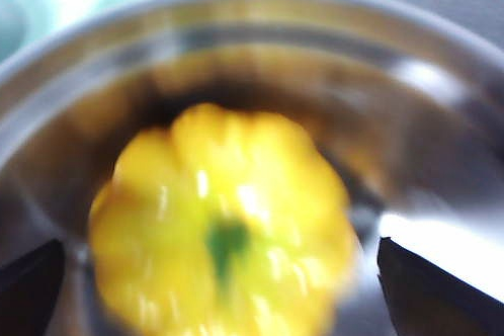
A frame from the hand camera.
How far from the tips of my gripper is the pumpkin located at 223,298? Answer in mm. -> approximately 12 mm
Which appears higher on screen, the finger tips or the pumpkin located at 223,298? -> the finger tips
